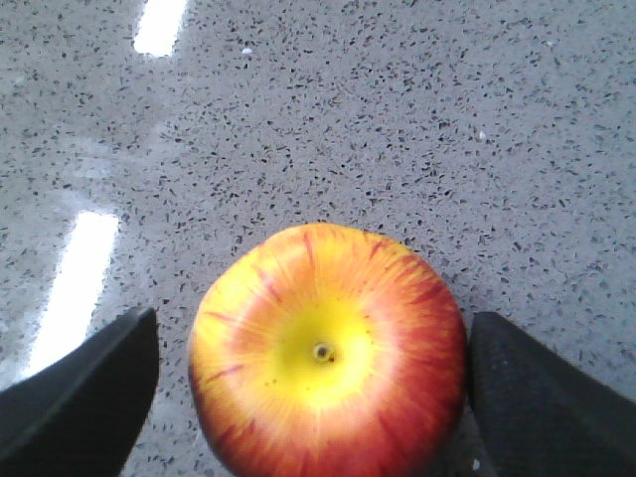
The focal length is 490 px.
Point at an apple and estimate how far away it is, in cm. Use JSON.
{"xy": [328, 340], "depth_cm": 11.9}
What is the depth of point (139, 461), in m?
0.164
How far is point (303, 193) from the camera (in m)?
0.200
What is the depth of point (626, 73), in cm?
22.5
